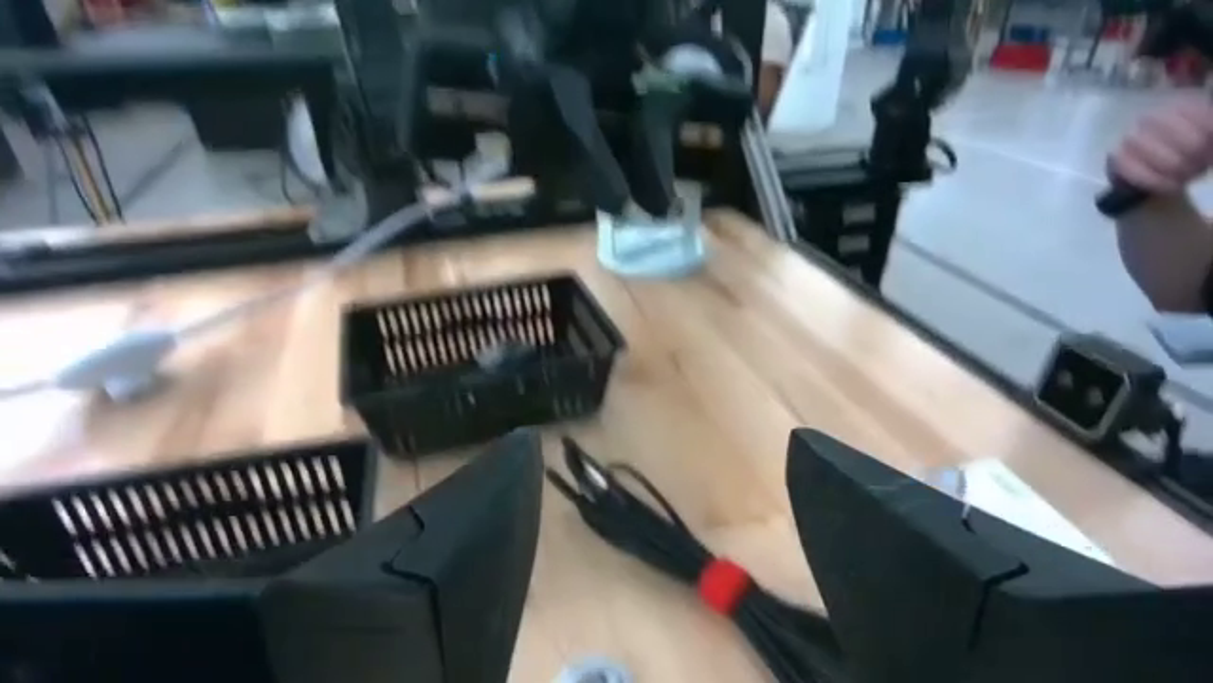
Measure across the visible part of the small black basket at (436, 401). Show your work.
True size ≈ 15.7 cm
Edges: (343, 387), (622, 343)
Size in the image = sqrt((622 - 343)^2 + (387 - 343)^2) = 282 px
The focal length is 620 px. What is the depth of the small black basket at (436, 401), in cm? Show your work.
Distance = focal length * true size / size in the image = 620 * 15.7 / 282 = 34.5 cm
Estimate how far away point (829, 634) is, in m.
0.241
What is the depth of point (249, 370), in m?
0.419
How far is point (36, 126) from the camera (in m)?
0.791
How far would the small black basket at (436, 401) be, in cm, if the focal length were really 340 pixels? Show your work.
Distance = focal length * true size / size in the image = 340 * 15.7 / 282 = 18.9 cm
